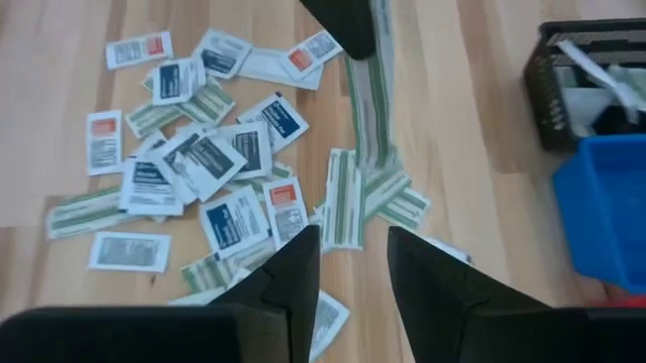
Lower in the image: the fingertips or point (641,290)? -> Point (641,290)
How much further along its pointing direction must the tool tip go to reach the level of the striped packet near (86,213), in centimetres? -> 15.7
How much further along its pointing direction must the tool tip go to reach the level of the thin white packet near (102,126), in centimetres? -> 20.5
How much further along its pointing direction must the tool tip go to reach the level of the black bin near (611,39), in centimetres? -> 22.6
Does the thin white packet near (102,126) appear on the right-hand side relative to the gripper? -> Nope
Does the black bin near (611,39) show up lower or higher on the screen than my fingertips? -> Higher
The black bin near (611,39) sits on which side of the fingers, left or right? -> right
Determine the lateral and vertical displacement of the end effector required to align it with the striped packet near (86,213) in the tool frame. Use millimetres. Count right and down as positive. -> [-216, 68]
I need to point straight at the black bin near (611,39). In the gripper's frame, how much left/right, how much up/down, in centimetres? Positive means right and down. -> [25.0, -7.3]
